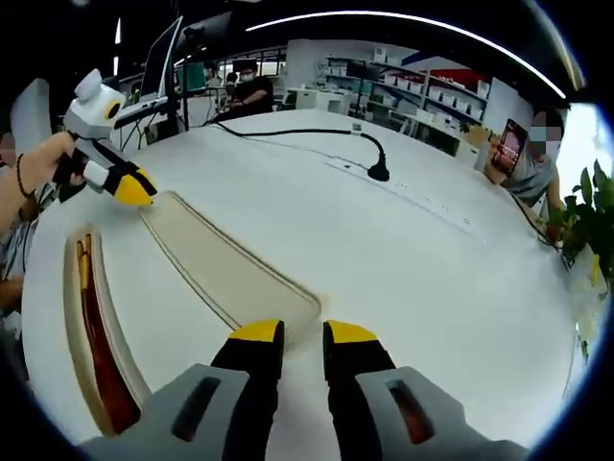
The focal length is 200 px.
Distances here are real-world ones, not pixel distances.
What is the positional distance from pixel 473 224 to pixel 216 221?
1.231ft

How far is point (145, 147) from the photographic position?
385 mm

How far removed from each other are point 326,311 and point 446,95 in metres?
4.90

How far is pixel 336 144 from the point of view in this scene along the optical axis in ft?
1.39

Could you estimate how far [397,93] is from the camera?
3.40 meters

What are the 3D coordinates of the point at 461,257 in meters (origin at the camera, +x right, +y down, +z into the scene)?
(0.189, 0.033, 0.188)

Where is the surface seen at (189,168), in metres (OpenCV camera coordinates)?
(-0.188, -0.101, 0.283)

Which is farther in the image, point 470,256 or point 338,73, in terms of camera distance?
point 338,73

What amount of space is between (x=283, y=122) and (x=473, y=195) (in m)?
0.57

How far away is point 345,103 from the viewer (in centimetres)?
326.7

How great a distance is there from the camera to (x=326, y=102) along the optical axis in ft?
9.34

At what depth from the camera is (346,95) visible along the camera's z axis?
10.458ft

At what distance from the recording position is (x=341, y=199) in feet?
0.81

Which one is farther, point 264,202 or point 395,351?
point 264,202

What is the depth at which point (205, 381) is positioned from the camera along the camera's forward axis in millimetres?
51

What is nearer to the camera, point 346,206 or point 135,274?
point 135,274

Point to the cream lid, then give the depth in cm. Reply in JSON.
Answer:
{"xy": [216, 259], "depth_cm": 15.8}

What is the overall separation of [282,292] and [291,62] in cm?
605.5
